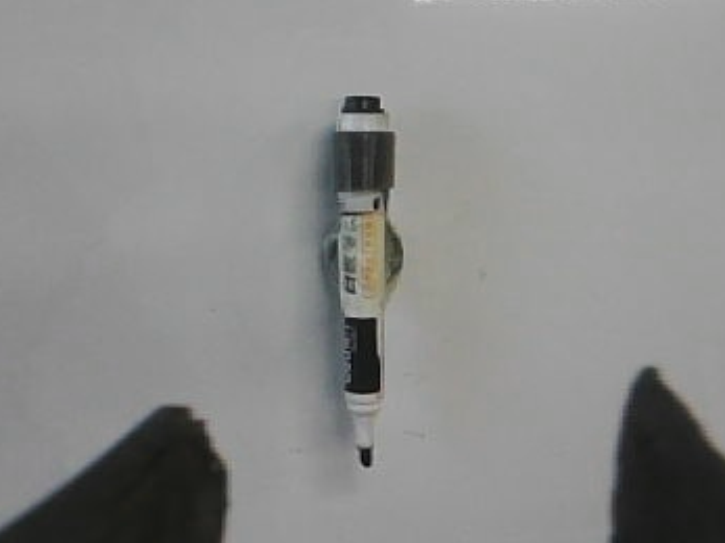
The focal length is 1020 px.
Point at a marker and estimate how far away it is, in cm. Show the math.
Location: (366, 140)
Edge pixels: (364, 97), (364, 464)
Size in pixels = 464 - 97 = 367 px
Real size ≈ 13.6 cm
Depth = focal length × real size / size in pixels = 1020 × 13.6 / 367 = 37.8 cm
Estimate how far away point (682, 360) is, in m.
0.412
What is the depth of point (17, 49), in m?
0.371
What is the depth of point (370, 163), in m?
0.360
